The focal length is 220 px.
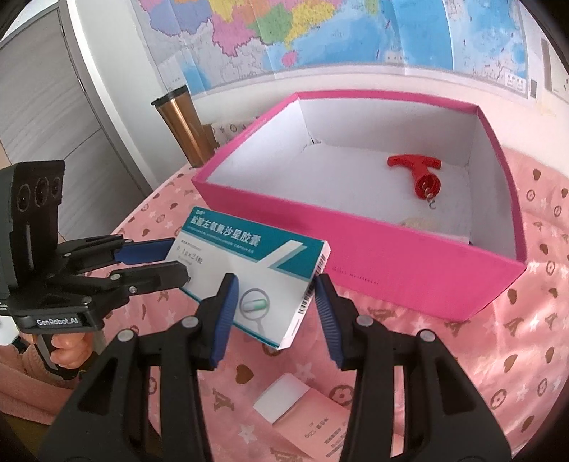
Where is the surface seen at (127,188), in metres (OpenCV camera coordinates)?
(-1.002, -0.265, 1.141)

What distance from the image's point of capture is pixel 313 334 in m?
0.180

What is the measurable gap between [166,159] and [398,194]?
105.7 centimetres

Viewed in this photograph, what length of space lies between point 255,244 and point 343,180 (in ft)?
0.668

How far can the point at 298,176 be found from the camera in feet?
1.072

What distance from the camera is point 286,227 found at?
6.89 inches

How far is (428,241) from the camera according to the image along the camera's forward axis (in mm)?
101

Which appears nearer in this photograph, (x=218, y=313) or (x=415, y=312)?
(x=218, y=313)

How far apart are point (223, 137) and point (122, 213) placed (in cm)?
111.4

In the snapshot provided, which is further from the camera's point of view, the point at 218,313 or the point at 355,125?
the point at 355,125

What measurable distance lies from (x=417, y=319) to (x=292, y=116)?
326 mm

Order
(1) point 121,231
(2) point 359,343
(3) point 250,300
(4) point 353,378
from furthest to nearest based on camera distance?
(1) point 121,231, (4) point 353,378, (3) point 250,300, (2) point 359,343

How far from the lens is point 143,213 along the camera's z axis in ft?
1.290

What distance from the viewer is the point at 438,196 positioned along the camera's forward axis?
0.745 ft

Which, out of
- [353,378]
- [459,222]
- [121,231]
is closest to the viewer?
[353,378]

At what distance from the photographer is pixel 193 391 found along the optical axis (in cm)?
4.6

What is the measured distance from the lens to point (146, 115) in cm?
74.3

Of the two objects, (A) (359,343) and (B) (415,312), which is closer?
(A) (359,343)

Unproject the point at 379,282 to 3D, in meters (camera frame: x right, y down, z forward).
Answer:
(0.076, 0.041, 0.162)

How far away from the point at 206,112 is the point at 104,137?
94.9cm

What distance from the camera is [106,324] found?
0.226 m

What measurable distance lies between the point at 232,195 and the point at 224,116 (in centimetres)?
43.3

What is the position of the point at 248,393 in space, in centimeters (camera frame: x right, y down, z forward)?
(-2.9, 14.2, 15.2)
